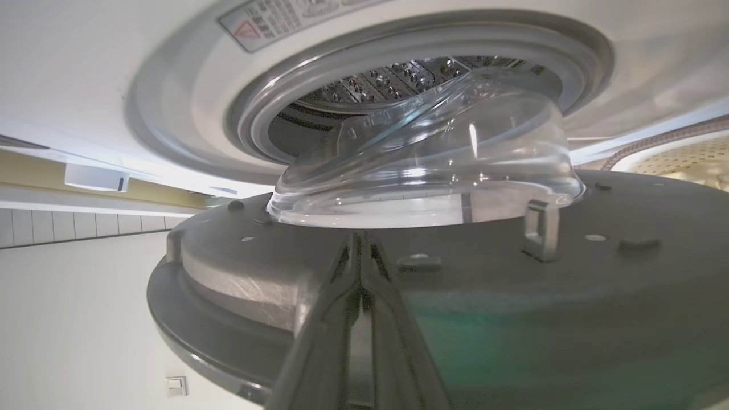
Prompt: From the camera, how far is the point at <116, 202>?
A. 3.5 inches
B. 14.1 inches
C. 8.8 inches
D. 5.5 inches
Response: B

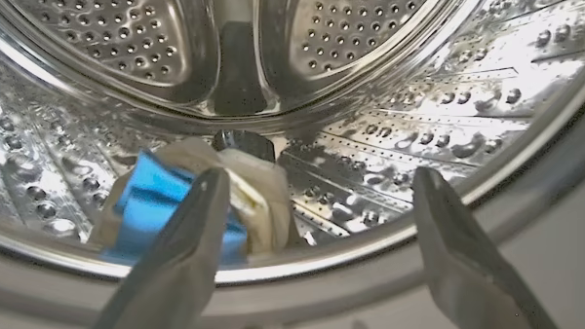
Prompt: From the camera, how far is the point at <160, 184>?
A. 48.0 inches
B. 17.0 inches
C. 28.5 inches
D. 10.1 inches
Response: D

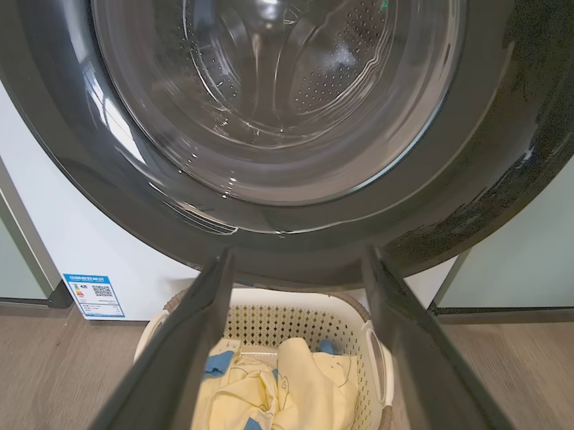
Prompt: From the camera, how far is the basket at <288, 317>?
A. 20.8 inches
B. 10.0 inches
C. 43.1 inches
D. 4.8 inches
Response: A

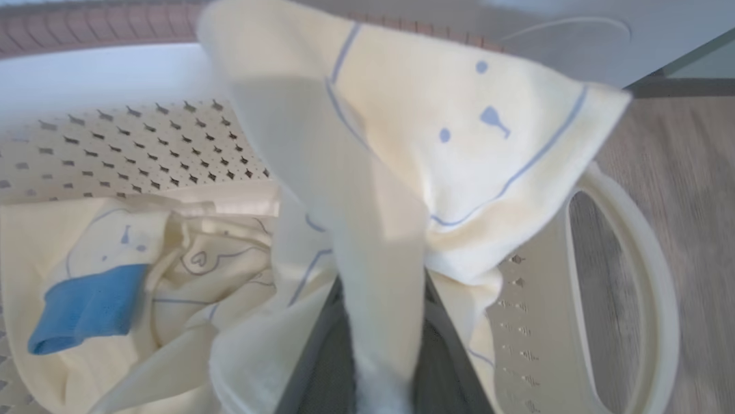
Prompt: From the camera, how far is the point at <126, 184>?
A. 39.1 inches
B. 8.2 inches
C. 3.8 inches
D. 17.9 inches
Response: B

